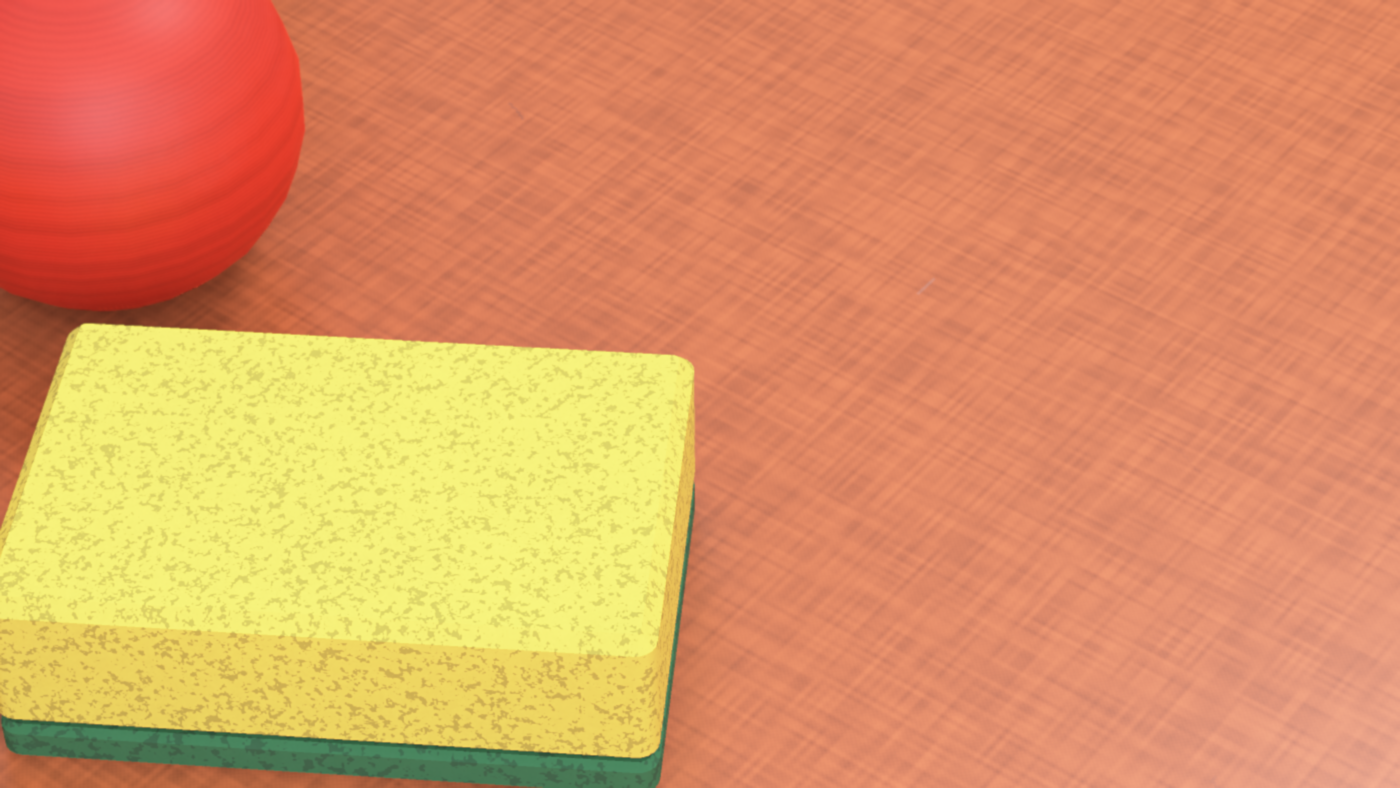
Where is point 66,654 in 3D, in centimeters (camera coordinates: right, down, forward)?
(-8.0, 3.3, 41.9)

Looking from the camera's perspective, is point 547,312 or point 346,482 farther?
point 547,312

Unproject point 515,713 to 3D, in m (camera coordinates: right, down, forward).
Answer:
(-0.023, 0.040, 0.419)

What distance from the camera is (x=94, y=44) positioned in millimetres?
463

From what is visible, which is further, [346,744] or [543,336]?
[543,336]

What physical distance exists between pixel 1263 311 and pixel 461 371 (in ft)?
0.422

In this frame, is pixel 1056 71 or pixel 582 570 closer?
pixel 582 570

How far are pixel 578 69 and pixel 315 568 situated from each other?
0.150 m

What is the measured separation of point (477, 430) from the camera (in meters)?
0.438

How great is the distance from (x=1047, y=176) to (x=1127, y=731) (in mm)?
117

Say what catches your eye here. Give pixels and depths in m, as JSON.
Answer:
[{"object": "sponge", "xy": [350, 558], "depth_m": 0.420}]

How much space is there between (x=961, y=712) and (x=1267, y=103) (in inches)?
5.69

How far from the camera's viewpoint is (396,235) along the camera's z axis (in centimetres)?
51.3

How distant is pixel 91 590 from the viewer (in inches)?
16.39

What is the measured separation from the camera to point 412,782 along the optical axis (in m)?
0.430

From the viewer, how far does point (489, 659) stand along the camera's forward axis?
41.3 centimetres

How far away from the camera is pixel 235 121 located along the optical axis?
47.2cm

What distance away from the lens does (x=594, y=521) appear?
42.5cm
